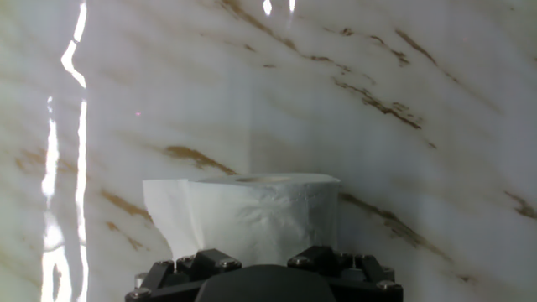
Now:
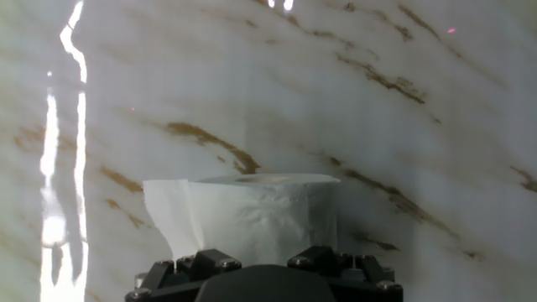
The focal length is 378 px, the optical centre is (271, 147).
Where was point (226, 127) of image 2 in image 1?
[224, 151]
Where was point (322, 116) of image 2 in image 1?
[319, 140]
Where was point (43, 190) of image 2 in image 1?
[44, 212]
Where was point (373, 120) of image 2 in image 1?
[370, 144]
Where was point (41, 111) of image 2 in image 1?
[42, 133]
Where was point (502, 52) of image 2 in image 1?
[498, 78]
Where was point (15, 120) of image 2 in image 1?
[16, 142]
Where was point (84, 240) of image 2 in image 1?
[84, 261]
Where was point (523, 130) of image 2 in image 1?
[519, 155]
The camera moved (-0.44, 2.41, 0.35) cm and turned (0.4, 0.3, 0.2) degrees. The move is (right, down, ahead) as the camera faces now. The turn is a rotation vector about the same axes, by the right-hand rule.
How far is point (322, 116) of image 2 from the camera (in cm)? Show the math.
Match in image 1: (319, 140)
Lens distortion: small
Without the rotation = (319, 140) rotated by (-0.4, -0.3, -0.2) degrees = (317, 142)
Disparity in y = 142 - 116 = 26 px
Pixels from centre = 142 - 147 = -5 px
Depth = (focal length * move down - pixels from centre * move ahead) / disparity = (378 * 2.41 - (-5) * 0.35) / 26 = (910.98 - (-1.75)) / 26 = 912.73 / 26 = 35.1 cm
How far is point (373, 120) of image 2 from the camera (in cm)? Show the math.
Match in image 1: (370, 144)
Lens distortion: small
Without the rotation = (370, 144) rotated by (-0.4, -0.3, -0.2) degrees = (368, 146)
Disparity in y = 146 - 120 = 26 px
Pixels from centre = 146 - 147 = -1 px
Depth = (focal length * move down - pixels from centre * move ahead) / disparity = (378 * 2.41 - (-1) * 0.35) / 26 = (910.98 - (-0.35)) / 26 = 911.33 / 26 = 35.1 cm
